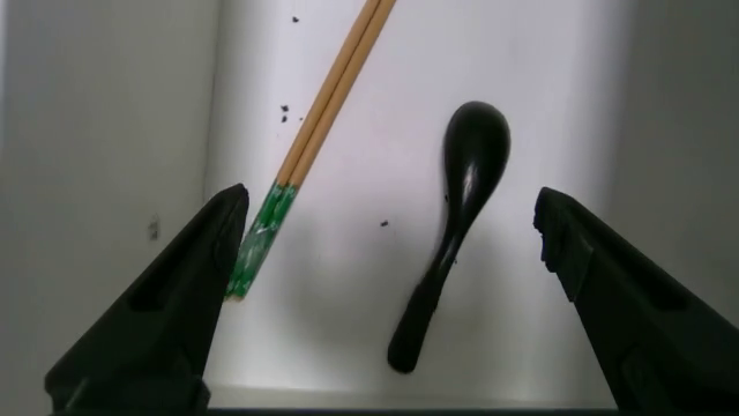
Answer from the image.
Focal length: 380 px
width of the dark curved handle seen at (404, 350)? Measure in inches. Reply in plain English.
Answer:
The width of the dark curved handle seen at (404, 350) is 0.6 inches.
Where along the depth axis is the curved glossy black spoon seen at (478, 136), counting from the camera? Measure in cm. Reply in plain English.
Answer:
Relative to the camera, the curved glossy black spoon seen at (478, 136) sits at a depth of 20.1 centimetres.
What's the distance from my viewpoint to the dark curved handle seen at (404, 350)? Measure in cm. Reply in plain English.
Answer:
The depth of the dark curved handle seen at (404, 350) is 21.7 centimetres.
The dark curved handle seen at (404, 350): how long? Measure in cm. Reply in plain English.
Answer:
Tip to tip, the dark curved handle seen at (404, 350) measures about 5.6 centimetres.
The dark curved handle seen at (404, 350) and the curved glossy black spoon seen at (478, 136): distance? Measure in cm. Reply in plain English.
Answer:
The Euclidean distance from the dark curved handle seen at (404, 350) to the curved glossy black spoon seen at (478, 136) measures 12.7 centimetres.
